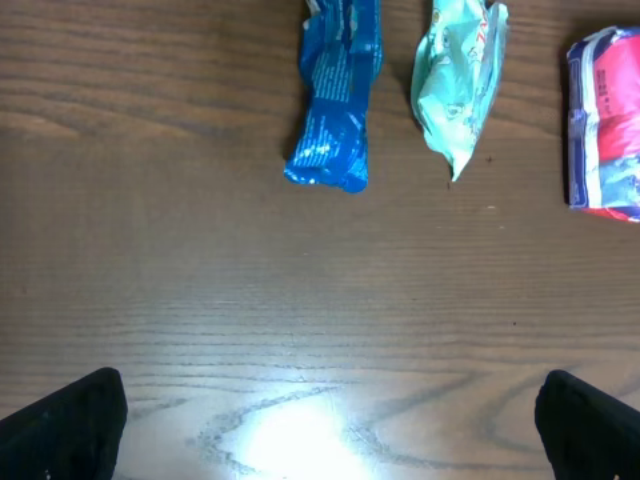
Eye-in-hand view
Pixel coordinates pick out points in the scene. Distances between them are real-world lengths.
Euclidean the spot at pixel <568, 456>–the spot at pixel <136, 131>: 295 mm
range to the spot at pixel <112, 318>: 296 mm
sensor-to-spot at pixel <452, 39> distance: 284 mm
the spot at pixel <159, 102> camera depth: 294 mm
